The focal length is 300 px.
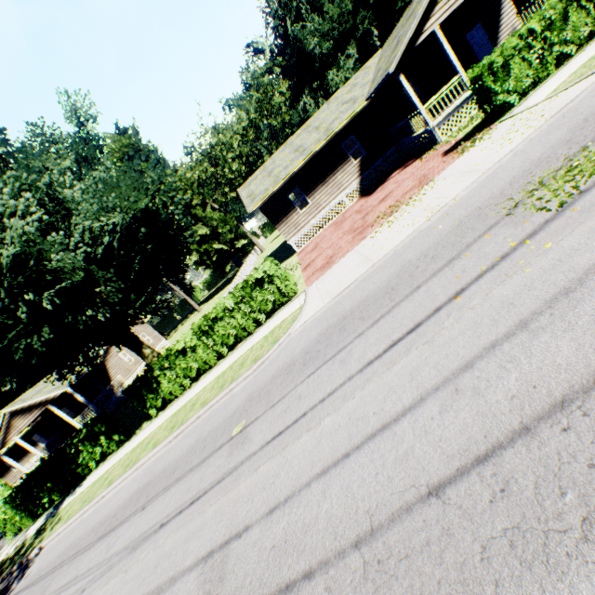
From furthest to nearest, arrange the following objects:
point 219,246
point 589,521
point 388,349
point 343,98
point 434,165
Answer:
1. point 219,246
2. point 343,98
3. point 434,165
4. point 388,349
5. point 589,521

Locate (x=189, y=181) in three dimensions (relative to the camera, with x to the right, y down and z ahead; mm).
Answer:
(-14824, -15842, 40719)

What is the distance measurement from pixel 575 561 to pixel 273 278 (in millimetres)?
11666

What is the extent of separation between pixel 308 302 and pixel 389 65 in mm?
13249

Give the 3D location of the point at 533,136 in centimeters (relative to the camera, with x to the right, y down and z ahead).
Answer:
(665, -455, 840)

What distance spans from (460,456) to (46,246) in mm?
11961

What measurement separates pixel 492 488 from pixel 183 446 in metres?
9.11

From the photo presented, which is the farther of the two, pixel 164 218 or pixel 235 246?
pixel 235 246

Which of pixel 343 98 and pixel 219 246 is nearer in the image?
pixel 343 98

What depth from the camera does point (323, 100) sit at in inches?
1919

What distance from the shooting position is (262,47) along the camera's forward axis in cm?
6106

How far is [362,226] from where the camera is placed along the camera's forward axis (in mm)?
14633

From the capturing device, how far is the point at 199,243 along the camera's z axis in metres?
43.9

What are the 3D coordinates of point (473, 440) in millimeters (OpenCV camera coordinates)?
(2023, 1639, 3416)

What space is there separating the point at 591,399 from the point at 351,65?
2128 inches

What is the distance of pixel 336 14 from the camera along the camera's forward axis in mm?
43594

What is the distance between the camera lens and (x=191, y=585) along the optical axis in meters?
4.84

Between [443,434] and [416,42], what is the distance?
60.5 feet

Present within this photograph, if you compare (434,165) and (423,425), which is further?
(434,165)

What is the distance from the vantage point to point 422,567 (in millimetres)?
2869

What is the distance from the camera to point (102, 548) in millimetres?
8094

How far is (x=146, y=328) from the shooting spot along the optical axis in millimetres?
39062

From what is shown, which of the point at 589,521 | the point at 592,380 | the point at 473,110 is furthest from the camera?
the point at 473,110
